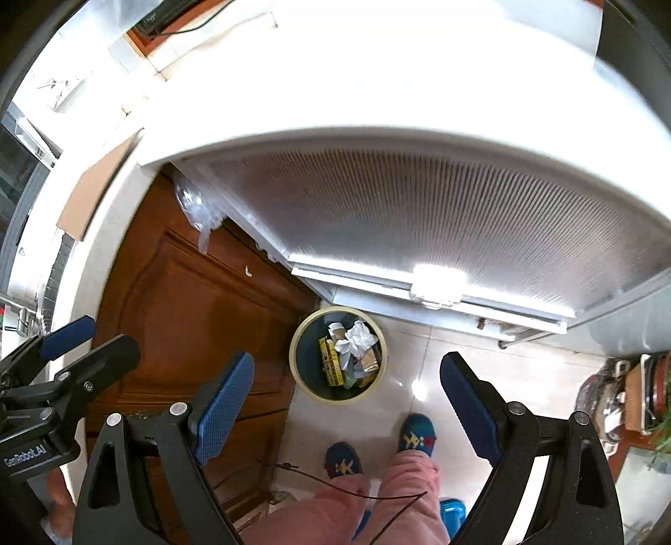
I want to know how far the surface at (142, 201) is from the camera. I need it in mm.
233 mm
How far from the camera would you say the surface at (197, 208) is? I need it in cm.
30.5 cm
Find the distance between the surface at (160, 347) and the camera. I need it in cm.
31.1 cm
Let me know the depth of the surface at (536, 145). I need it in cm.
10.0 cm
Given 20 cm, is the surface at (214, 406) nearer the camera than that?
yes
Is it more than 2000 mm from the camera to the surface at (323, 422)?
no
